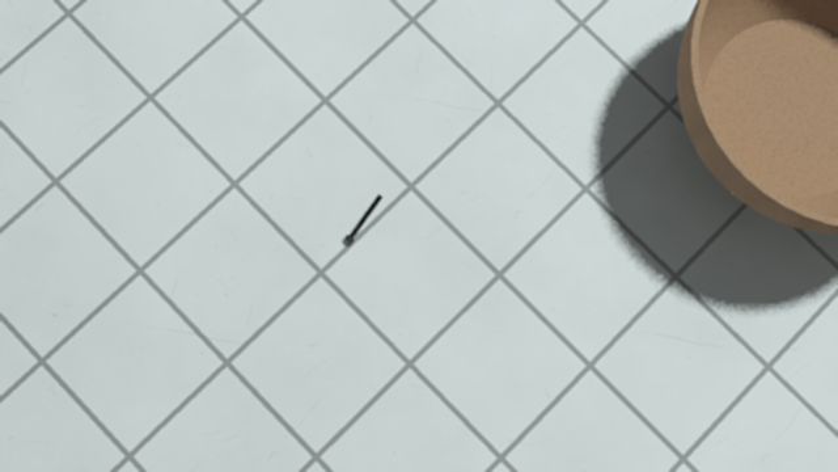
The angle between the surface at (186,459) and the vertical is 90°.
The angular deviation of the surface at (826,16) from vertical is 44°.
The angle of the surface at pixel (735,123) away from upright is 90°.
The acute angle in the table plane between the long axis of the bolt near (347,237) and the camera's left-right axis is 55°.
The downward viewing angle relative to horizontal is 80°.
